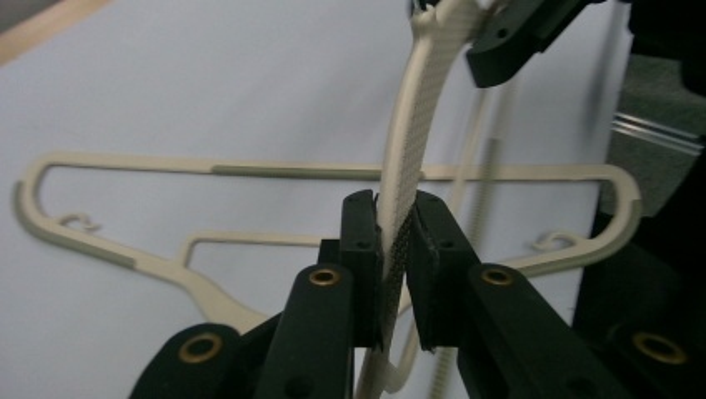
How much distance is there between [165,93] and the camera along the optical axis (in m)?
0.304

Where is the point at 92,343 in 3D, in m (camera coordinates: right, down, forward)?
(-0.142, 0.078, 0.195)

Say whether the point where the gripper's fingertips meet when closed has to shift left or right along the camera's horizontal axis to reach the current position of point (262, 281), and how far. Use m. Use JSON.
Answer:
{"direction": "left", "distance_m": 0.063}

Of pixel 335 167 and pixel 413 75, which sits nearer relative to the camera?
pixel 413 75

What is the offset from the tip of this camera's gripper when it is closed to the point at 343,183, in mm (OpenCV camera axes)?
(-16, -18, 136)

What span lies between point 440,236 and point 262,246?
0.536 feet

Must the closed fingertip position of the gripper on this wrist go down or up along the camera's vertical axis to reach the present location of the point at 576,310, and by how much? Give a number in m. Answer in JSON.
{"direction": "down", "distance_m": 0.058}

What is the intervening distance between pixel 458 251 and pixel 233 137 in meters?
0.237

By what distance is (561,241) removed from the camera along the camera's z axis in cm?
22.1

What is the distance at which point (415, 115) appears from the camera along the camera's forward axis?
3.53 inches

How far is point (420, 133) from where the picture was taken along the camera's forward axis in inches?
3.68

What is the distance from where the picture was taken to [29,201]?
242 millimetres

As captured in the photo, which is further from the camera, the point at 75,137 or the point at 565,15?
the point at 75,137

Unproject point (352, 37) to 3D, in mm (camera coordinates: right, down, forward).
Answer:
(-1, -155, 343)

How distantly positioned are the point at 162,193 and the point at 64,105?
0.142 m

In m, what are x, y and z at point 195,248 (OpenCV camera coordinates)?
(-0.098, 0.031, 0.225)

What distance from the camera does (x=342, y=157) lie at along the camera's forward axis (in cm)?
26.3

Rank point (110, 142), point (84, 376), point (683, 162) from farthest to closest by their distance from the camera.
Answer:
1. point (683, 162)
2. point (110, 142)
3. point (84, 376)

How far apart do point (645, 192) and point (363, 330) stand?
1.231m

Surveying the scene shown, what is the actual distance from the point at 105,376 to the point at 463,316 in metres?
0.199

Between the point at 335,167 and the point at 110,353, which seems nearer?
the point at 110,353

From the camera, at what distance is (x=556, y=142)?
0.266m

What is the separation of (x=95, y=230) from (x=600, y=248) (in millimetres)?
315

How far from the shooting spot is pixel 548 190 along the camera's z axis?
0.243 m

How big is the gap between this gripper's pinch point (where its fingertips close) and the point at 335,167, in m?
0.146

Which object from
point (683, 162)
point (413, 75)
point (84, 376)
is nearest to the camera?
point (413, 75)

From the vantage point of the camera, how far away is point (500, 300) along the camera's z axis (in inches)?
2.56
